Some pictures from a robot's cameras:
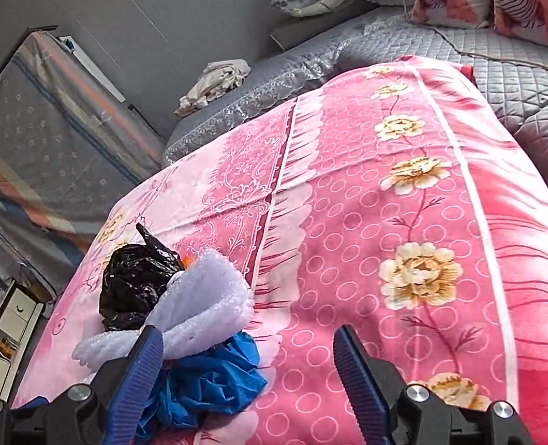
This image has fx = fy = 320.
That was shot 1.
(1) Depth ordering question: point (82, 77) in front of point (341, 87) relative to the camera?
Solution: No
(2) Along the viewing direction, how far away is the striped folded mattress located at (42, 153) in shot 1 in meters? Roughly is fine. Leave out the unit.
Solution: 1.7
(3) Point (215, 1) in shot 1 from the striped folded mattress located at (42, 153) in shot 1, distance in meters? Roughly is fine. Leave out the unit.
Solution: 1.6
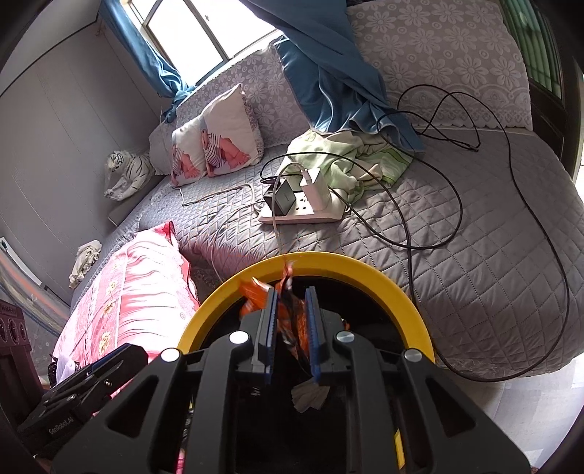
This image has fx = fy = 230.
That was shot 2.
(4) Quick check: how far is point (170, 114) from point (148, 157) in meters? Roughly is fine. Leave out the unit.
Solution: 0.8
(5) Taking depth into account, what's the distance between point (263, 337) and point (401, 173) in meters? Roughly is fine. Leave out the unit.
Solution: 0.5
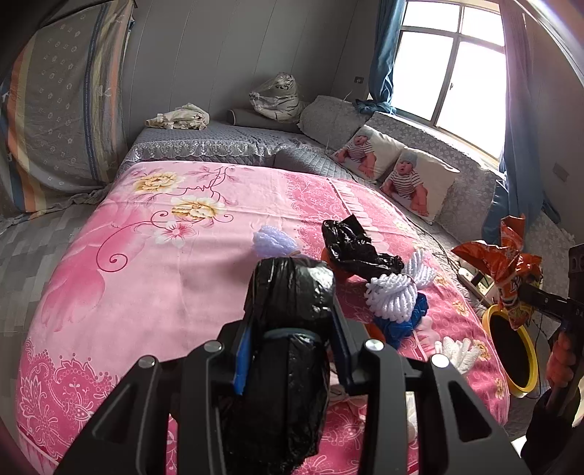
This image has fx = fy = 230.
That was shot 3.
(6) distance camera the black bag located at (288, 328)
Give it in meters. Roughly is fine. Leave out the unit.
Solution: 0.1
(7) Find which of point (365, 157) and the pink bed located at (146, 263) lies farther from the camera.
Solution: point (365, 157)
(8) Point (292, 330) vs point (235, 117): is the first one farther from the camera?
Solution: No
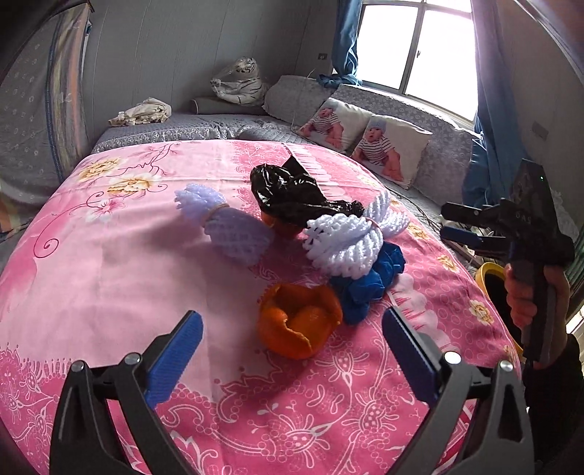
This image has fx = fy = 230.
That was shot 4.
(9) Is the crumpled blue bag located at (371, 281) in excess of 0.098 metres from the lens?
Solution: Yes
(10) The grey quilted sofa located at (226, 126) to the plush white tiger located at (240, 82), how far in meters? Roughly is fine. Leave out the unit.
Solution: 0.8
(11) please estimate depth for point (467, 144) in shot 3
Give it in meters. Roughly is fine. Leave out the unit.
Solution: 1.2
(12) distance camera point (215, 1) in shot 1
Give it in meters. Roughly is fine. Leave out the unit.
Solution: 1.8
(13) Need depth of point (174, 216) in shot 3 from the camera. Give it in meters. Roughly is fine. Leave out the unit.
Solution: 0.3
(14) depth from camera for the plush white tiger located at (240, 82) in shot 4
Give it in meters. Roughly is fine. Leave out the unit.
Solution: 1.6
